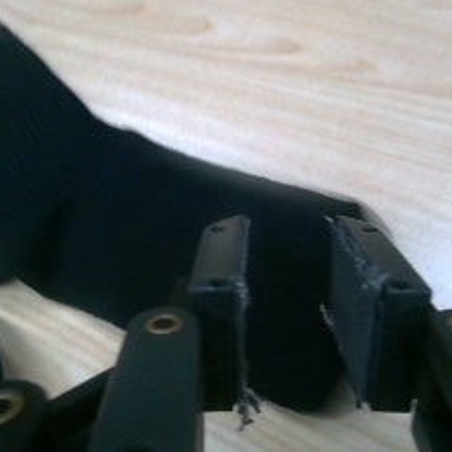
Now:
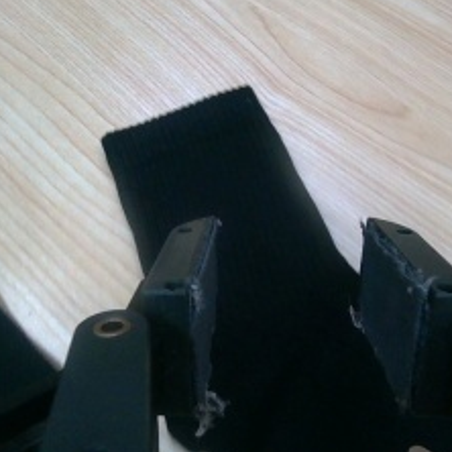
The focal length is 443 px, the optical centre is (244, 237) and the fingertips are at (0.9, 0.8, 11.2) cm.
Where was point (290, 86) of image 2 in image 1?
[41, 16]
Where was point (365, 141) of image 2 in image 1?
[112, 36]
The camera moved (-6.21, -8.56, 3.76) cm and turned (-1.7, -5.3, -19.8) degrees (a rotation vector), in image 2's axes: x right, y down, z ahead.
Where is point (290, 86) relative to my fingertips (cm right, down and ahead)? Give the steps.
Match in image 1: (41, 16)
Lens distortion: small
Corrected for the turn = (41, 16) rotated by (1.7, 5.3, 19.8) degrees = (172, -42)
Shift in y = -42 - 86 = -128 px
Pixels from centre = -42 - 237 = -279 px
Depth = (focal length * move down - pixels from centre * move ahead) / shift = (443 * (-8.56) - (-279) * 3.76) / (-128) = (-3792.08 - (-1049.04)) / (-128) = -2743.04 / (-128) = 21.4 cm
Right of the camera = (x - centre x) * depth / focal length = (290 - 244) * 21.4 / 443 = 2.2 cm
Down from the camera = (y - centre y) * depth / focal length = (86 - 237) * 21.4 / 443 = -7.3 cm
From the fingertips = (right, down, depth) - fingertips = (2.2, -7.3, 21.4) - (0.9, 0.8, 11.2) = (1.3, -8.1, 10.2) cm
Would closing now pinch that exact spot? no
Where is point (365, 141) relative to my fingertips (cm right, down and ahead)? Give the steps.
Match in image 1: (112, 36)
Lens distortion: small
Corrected for the turn = (112, 36) rotated by (1.7, 5.3, 19.8) degrees = (230, -3)
Shift in y = -3 - 141 = -144 px
Pixels from centre = -3 - 237 = -240 px
Depth = (focal length * move down - pixels from centre * move ahead) / shift = (443 * (-8.56) - (-240) * 3.76) / (-144) = (-3792.08 - (-902.4)) / (-144) = -2889.68 / (-144) = 20.1 cm
Right of the camera = (x - centre x) * depth / focal length = (365 - 244) * 20.1 / 443 = 5.5 cm
Down from the camera = (y - centre y) * depth / focal length = (141 - 237) * 20.1 / 443 = -4.4 cm
From the fingertips = (right, down, depth) - fingertips = (5.5, -4.4, 20.1) - (0.9, 0.8, 11.2) = (4.6, -5.2, 8.9) cm
Would closing now pinch that exact spot? no
